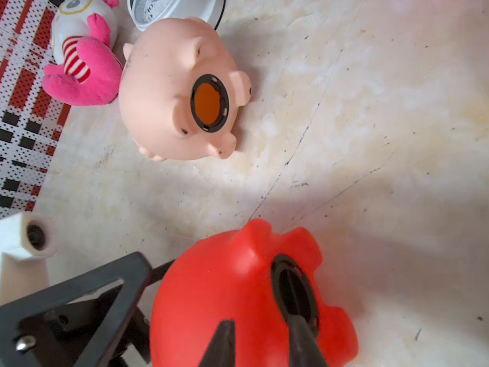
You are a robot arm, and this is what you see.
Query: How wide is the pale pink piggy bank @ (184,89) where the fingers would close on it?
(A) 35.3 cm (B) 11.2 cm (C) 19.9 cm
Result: (B)
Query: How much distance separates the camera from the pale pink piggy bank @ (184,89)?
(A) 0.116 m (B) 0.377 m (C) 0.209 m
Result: (C)
